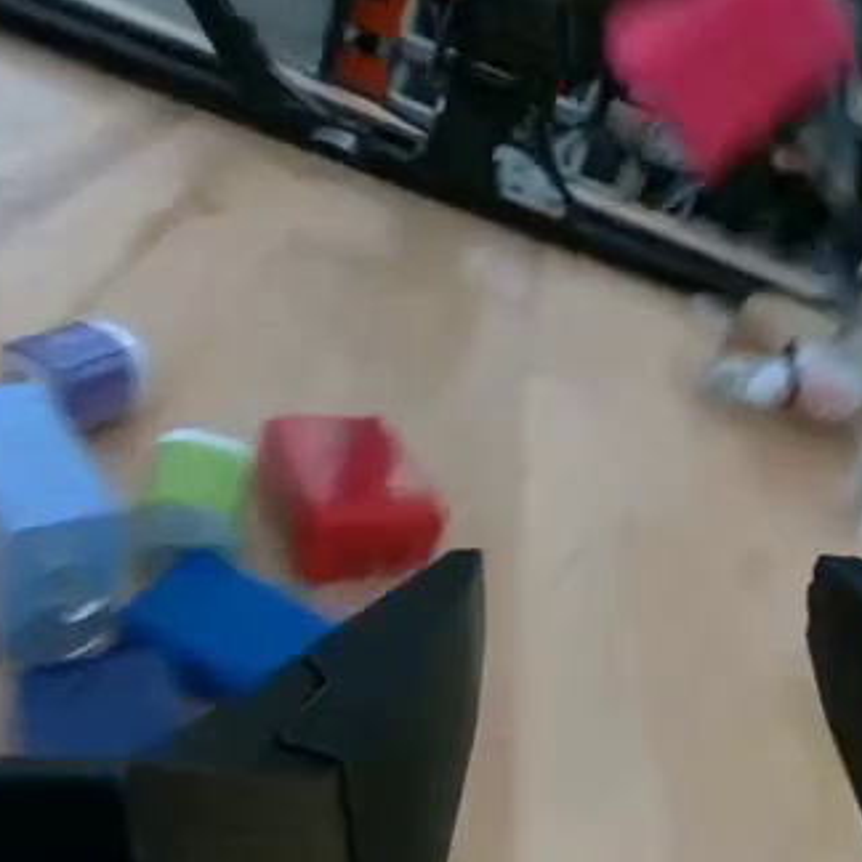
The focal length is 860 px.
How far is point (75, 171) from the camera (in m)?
0.43
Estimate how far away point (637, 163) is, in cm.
216.7
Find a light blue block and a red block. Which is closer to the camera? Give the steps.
Light blue block: pixel (38, 528), depth ≈ 19.7 cm
Red block: pixel (352, 498), depth ≈ 27.5 cm
Depths: 19.7 < 27.5
Answer: light blue block
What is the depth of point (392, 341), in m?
0.42
